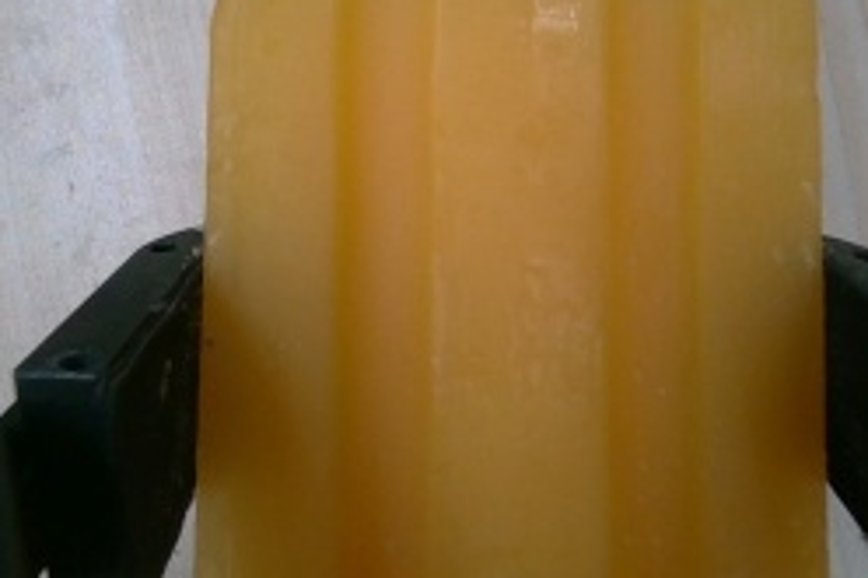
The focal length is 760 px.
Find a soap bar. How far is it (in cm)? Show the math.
Pixel: (512, 362)
Opposite edges: (208, 278), (820, 278)
Size in pixels = 820 - 208 = 612 px
Physical size ≈ 6.5 cm
Distance = focal length * physical size / size in pixels = 760 * 6.5 / 612 = 8.1 cm
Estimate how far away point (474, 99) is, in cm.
7.8
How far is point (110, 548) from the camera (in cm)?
6.8
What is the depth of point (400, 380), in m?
0.078
